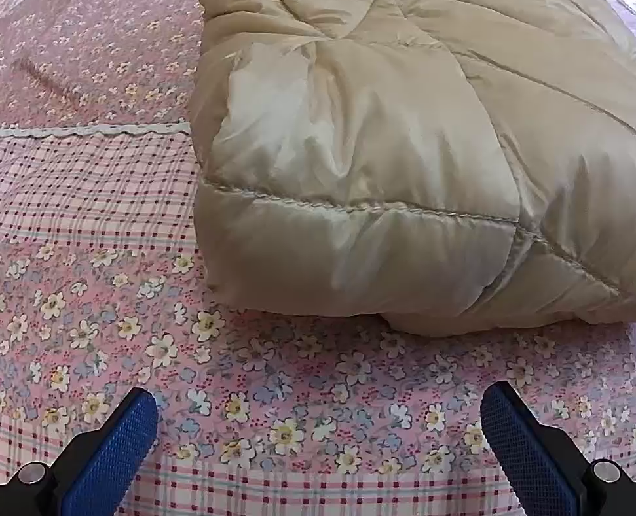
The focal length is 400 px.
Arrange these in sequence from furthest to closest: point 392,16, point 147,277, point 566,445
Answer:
point 147,277 → point 392,16 → point 566,445

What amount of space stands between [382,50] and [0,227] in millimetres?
186

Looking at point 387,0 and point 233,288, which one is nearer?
point 233,288

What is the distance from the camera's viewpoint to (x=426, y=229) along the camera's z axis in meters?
0.078

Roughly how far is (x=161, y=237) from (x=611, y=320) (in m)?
0.196

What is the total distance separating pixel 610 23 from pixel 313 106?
0.182 meters

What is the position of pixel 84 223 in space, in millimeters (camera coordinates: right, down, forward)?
(-105, -17, 157)

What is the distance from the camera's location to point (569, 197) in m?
0.080

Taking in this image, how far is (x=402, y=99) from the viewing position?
80 millimetres

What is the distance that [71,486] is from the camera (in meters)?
0.059

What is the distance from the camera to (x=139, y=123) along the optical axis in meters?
0.196

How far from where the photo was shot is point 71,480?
0.061 metres

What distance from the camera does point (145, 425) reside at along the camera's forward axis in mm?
102

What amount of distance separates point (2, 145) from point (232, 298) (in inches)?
8.41

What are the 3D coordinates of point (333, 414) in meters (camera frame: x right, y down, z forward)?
(0.005, 0.053, 0.126)

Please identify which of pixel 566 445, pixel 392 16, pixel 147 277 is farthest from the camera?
pixel 147 277

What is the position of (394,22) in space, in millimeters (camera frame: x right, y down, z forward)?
(24, -76, 111)

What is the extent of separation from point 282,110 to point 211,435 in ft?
0.337

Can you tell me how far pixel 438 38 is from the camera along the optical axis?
0.335 feet

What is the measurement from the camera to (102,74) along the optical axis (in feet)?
0.724

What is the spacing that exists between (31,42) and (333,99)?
1.199 ft

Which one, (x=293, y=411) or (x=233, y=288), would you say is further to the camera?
(x=293, y=411)

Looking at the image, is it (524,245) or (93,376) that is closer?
(524,245)
